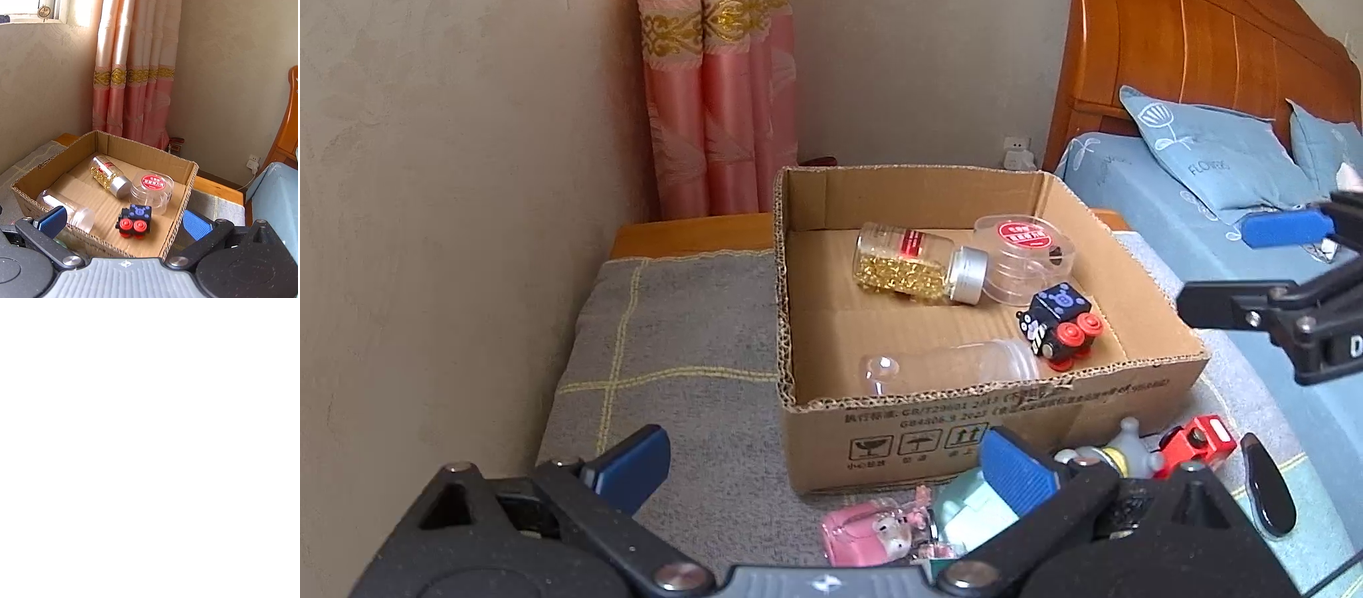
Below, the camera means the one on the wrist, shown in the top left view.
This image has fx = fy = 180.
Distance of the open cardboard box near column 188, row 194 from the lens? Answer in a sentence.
The distance between the lens and the open cardboard box near column 188, row 194 is 283mm.
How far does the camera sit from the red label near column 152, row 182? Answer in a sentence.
In this image, the depth of the red label near column 152, row 182 is roughly 323mm.
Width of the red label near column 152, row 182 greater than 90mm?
no
